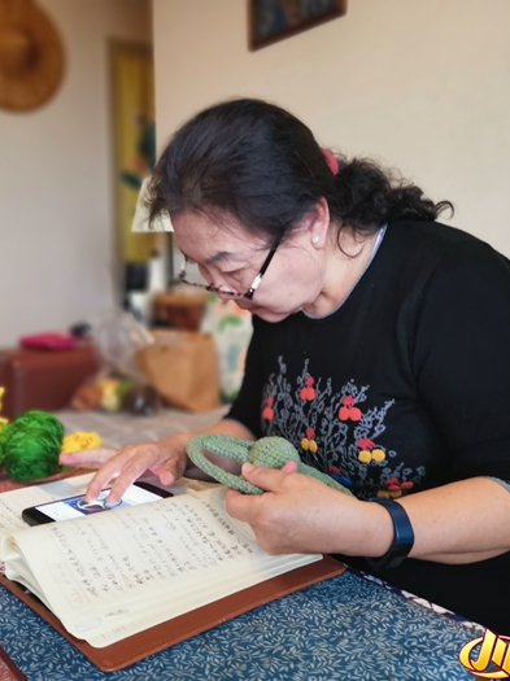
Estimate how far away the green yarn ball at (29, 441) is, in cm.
96.8
